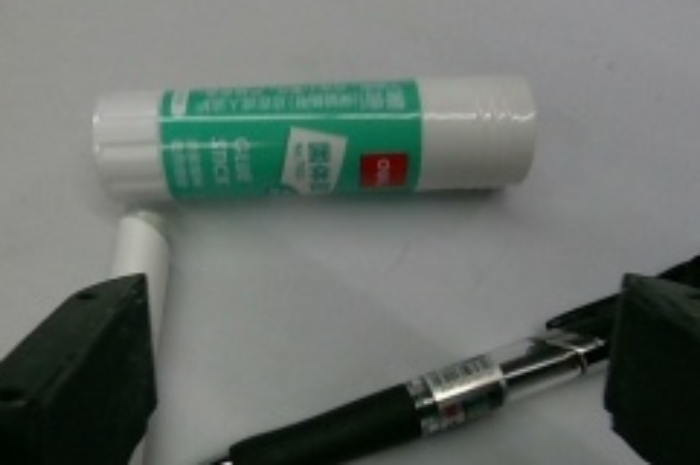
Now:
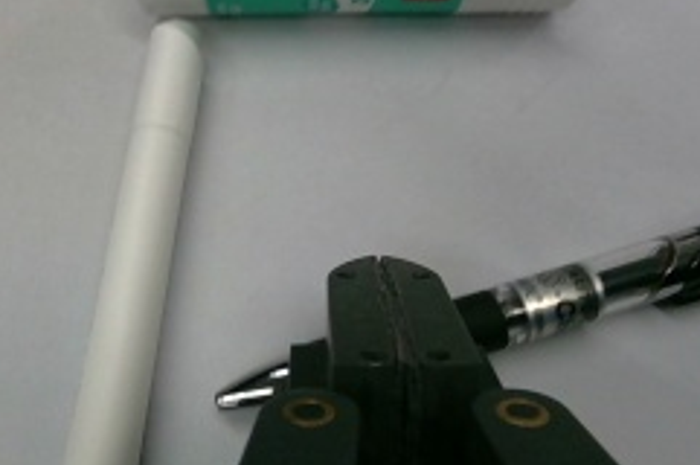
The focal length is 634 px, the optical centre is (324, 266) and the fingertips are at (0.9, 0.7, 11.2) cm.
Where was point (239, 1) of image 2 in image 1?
[204, 192]
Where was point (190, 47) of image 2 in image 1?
[157, 240]
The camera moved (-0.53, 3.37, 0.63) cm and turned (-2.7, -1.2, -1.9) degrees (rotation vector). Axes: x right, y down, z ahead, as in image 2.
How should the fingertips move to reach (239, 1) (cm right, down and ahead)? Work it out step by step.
Same point in image 1: (204, 192)
Lens distortion: small
With the camera's turn undone = (204, 192) rotated by (2.7, 1.2, 1.9) degrees = (220, 158)
Parallax in y = 158 - 1 = 157 px
Pixels from centre = 158 - 266 = -108 px
Depth = (focal length * move down - pixels from centre * move ahead) / parallax = (634 * 3.37 - (-108) * 0.63) / 157 = (2136.58 - (-68.04)) / 157 = 2204.62 / 157 = 14.0 cm
Right of the camera = (x - centre x) * depth / focal length = (239 - 324) * 14.0 / 634 = -1.9 cm
Down from the camera = (y - centre y) * depth / focal length = (1 - 266) * 14.0 / 634 = -5.9 cm
Offset = (right, down, depth) - fingertips = (-1.9, -5.9, 14.0) - (0.9, 0.7, 11.2) = (-2.8, -6.6, 2.8) cm
Would the fingertips close on that exact spot? no
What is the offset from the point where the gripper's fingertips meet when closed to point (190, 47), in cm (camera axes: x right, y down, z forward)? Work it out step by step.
Same point in image 1: (157, 240)
Lens distortion: small
With the camera's turn undone = (157, 240) rotated by (2.7, 1.2, 1.9) degrees = (172, 205)
Parallax in y = 205 - 47 = 158 px
Pixels from centre = 205 - 266 = -61 px
Depth = (focal length * move down - pixels from centre * move ahead) / parallax = (634 * 3.37 - (-61) * 0.63) / 158 = (2136.58 - (-38.43)) / 158 = 2175.01 / 158 = 13.8 cm
Right of the camera = (x - centre x) * depth / focal length = (190 - 324) * 13.8 / 634 = -2.9 cm
Down from the camera = (y - centre y) * depth / focal length = (47 - 266) * 13.8 / 634 = -4.8 cm
Offset = (right, down, depth) - fingertips = (-2.9, -4.8, 13.8) - (0.9, 0.7, 11.2) = (-3.8, -5.5, 2.6) cm
Would the fingertips close on that exact spot? no
